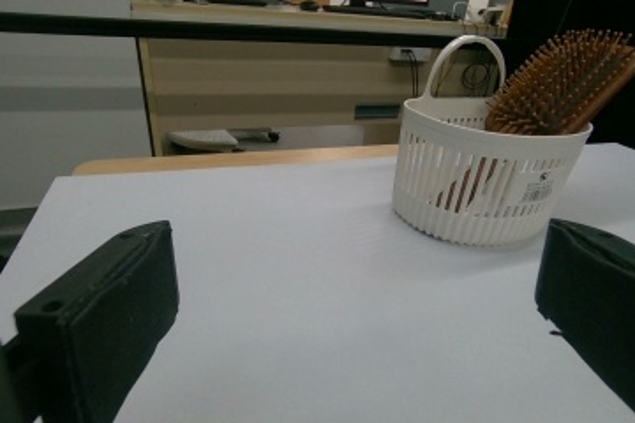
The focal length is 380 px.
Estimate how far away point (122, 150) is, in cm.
134.2
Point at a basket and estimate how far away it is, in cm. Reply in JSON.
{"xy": [480, 178], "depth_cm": 29.1}
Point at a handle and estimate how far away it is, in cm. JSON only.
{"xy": [463, 39], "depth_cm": 33.7}
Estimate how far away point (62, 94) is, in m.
1.190
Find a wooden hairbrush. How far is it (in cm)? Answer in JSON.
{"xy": [577, 71], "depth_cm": 32.8}
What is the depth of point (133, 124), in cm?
131.5
